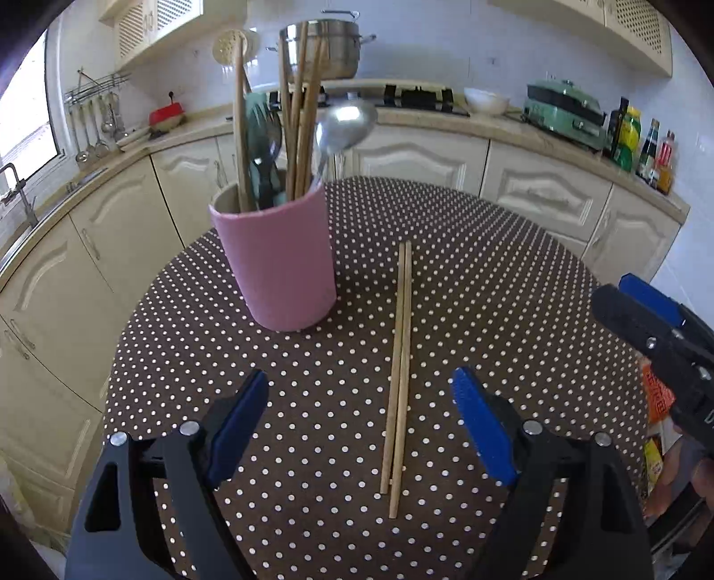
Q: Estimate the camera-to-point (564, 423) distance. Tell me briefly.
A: Maybe 5.9 inches.
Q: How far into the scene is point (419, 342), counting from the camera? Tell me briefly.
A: Looks like 8.2 inches.
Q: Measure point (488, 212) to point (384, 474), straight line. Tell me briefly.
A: Looks like 14.2 inches.
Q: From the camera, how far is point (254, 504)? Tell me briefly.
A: 4.9 inches from the camera.
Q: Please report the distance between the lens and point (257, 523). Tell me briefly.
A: Close to 4.6 inches.
